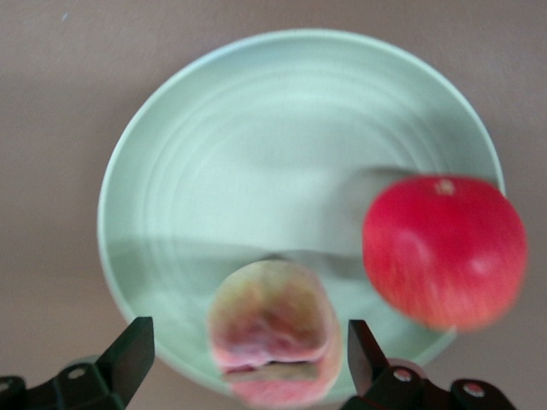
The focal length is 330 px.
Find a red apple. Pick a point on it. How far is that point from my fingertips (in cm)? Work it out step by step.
Where the fingertips would meet: at (253, 326), depth ≈ 16.4 cm
Red apple: at (444, 248), depth ≈ 14.1 cm
Forward = object depth − fingertip depth = 14.1 − 16.4 = -2.3 cm
Right of the fingertips ≈ 8.3 cm
Down from the fingertips ≈ -4.1 cm
Total distance = √(forward² + right² + down²) = √((-2.3)² + 8.3² + (-4.1)²) = 9.5 cm
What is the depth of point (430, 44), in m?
0.176
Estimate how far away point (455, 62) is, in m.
0.179
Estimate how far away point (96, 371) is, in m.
0.108
